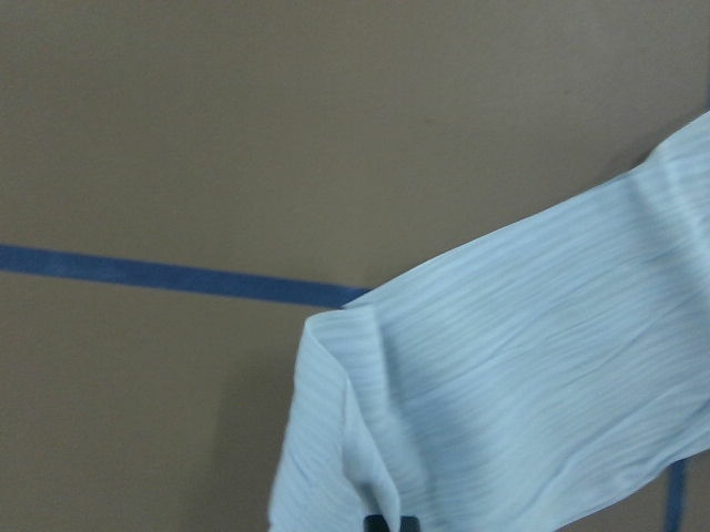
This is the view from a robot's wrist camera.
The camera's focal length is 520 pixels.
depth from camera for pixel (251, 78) Somewhere near 21.6 centimetres.
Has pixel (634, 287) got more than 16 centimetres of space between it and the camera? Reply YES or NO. YES.
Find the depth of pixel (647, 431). I'd say 22.9 centimetres.
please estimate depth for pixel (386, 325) I'd estimate 21.5 centimetres.
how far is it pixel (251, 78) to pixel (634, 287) Straight line: 19.1 centimetres.
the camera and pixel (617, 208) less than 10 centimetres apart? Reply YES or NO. NO.
